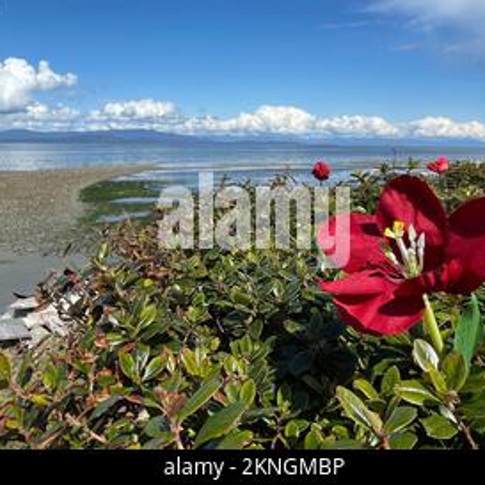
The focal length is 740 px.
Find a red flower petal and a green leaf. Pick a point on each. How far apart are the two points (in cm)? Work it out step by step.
Red flower petal: at (373, 302), depth ≈ 37.0 cm
Green leaf: at (469, 331), depth ≈ 37.0 cm
Difference in the image plane ≈ 5.0 cm
Depth difference = 37.0 − 37.0 = 0.0 cm
Total distance = √(difference in the image plane² + depth difference²) = √(5.0² + 0.0²) = 5.0 cm
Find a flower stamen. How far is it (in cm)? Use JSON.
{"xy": [405, 249], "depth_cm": 38.1}
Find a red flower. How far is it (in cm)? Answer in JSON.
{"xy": [411, 254], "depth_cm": 37.9}
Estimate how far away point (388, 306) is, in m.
0.370
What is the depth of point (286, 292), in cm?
54.7
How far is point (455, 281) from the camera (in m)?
0.367
